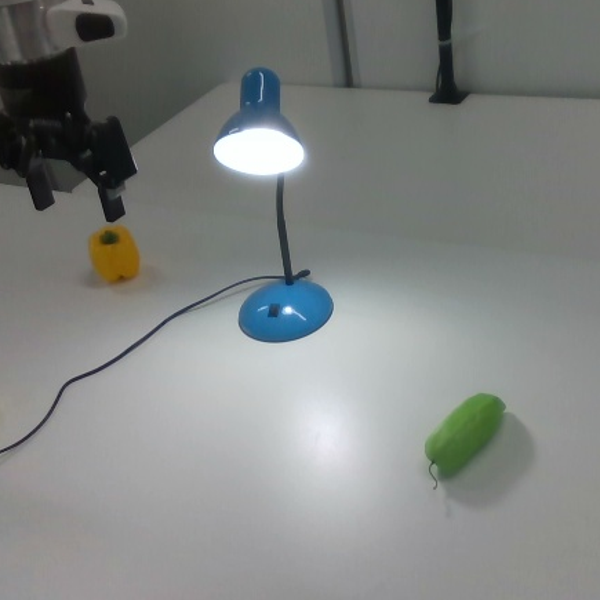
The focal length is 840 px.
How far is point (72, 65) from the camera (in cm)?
75.8
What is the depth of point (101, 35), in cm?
74.3
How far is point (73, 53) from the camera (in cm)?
76.6
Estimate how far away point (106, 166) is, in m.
0.776
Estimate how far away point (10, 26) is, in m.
0.705
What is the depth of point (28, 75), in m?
0.734
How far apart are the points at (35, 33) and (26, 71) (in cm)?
3.5
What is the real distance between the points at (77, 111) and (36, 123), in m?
0.049
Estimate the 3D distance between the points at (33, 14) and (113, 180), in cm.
15.8
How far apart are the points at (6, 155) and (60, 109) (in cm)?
11.2
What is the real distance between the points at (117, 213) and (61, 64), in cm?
14.9
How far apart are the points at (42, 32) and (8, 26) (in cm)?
2.6
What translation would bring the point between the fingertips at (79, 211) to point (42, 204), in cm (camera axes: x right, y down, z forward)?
-4.2, -0.8, 1.1
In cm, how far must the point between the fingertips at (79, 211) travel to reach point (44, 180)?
5.1
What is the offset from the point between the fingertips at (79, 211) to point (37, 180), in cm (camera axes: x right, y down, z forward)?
-4.2, -3.2, 0.1
